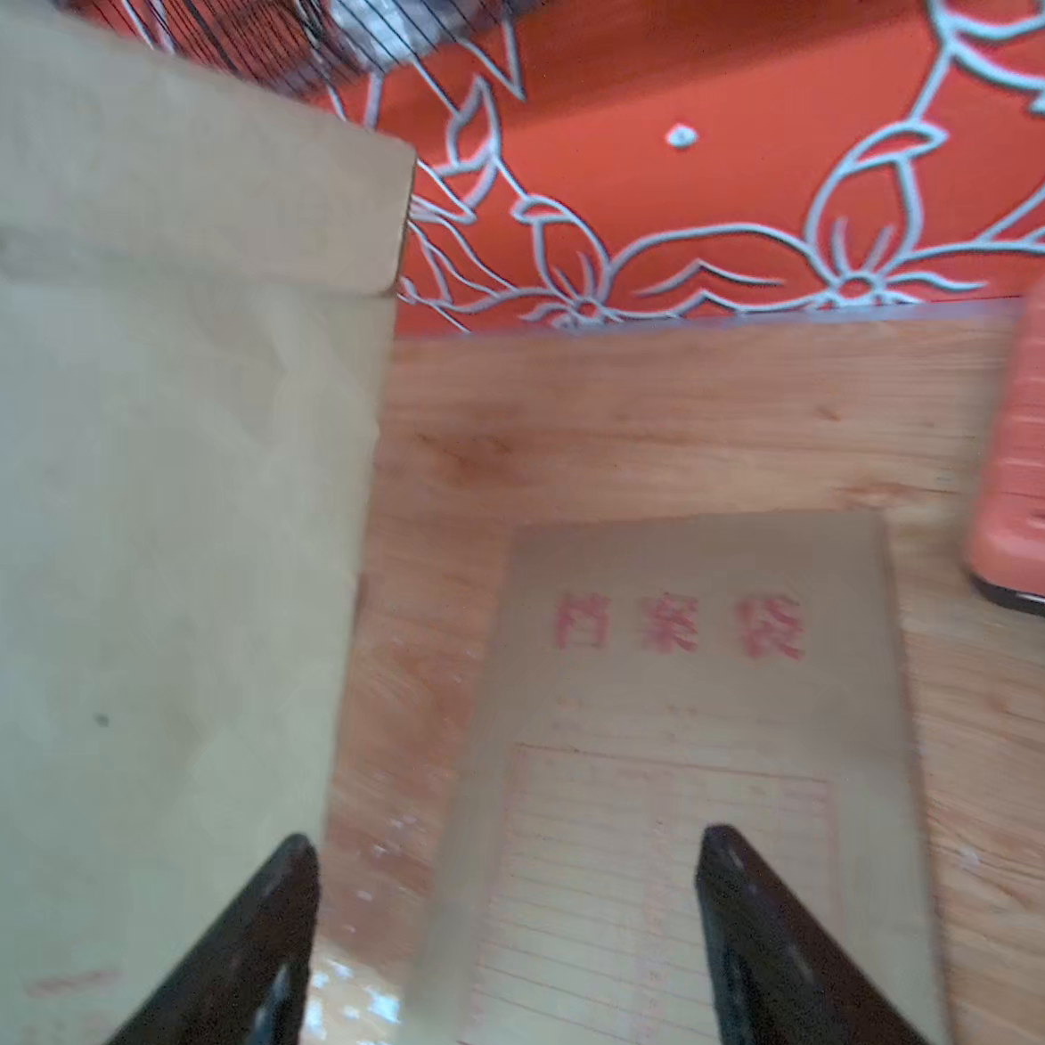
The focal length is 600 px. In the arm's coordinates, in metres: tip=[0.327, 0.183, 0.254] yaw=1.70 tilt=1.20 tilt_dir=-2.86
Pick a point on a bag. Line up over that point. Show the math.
Bag: at (43, 601)
Where the gripper would land: (702, 1000)
Offset right in the image ~ -0.120 m
Offset up in the image ~ 0.060 m
Image right, in the arm's axes = (cos(yaw), sin(yaw)) = (cos(1.70), sin(1.70)) = (-0.129, 0.992)
Image up, in the arm's axes = (-sin(yaw), cos(yaw)) = (-0.992, -0.129)
Move = offset right * image right + offset up * image up = -0.120 * (-0.129, 0.992) + 0.060 * (-0.992, -0.129) = (-0.044, -0.127) m
Target = tip + move = (0.327, 0.183) + (-0.044, -0.127) = (0.283, 0.056) m
Distance to move = sqrt((-0.044)**2 + (-0.127)**2) = 0.134 m
Lined up before moving (within 0.02 m)? 0.134 >= 0.02, so no
